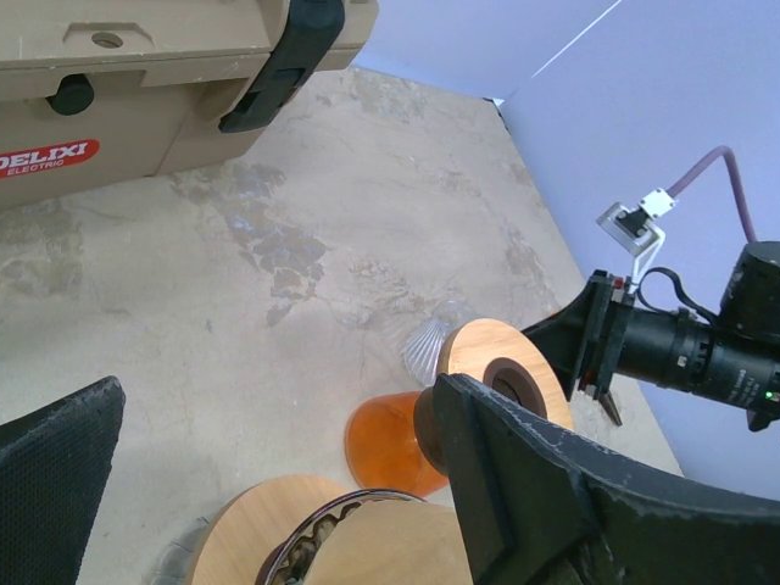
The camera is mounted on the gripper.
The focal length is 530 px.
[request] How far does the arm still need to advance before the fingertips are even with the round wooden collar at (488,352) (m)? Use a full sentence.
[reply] The round wooden collar at (488,352) lies ahead of the gripper tips, along the gripper axis, by 0.124 meters.
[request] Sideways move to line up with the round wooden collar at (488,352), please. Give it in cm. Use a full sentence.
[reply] The side offset from the fingertips to the round wooden collar at (488,352) works out to 12.4 centimeters right.
